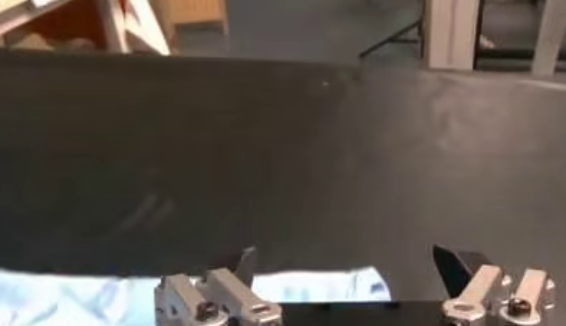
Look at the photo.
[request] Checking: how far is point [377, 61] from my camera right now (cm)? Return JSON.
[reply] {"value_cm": 235.1}
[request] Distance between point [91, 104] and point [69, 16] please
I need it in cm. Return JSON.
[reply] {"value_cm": 92.7}
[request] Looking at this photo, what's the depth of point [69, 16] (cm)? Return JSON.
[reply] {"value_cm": 129.2}
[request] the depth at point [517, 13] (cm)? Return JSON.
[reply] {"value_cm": 272.5}
